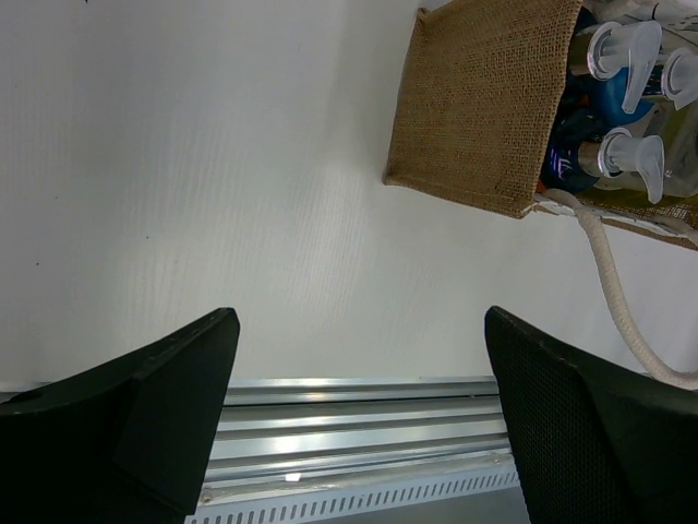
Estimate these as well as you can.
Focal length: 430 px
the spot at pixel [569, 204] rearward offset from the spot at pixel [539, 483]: 5.6 inches
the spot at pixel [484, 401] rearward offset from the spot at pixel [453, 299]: 2.8 inches
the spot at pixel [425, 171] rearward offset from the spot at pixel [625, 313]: 3.1 inches
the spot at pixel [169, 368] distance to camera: 3.9 inches
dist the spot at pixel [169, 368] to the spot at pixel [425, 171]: 10.1 inches
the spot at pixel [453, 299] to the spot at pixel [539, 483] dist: 13.3 inches
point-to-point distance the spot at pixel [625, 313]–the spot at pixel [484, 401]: 11.8 inches
